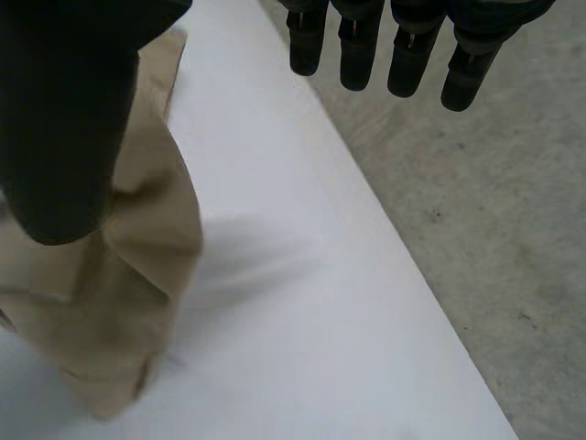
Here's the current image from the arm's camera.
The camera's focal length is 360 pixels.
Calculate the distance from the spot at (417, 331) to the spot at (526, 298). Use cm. roughly 19.4 cm
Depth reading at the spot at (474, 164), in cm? roughly 58.0 cm
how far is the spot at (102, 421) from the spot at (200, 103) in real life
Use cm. roughly 35.3 cm
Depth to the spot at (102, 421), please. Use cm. roughly 20.4 cm
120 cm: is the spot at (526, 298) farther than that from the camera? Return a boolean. false
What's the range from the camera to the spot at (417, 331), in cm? roughly 51.3 cm
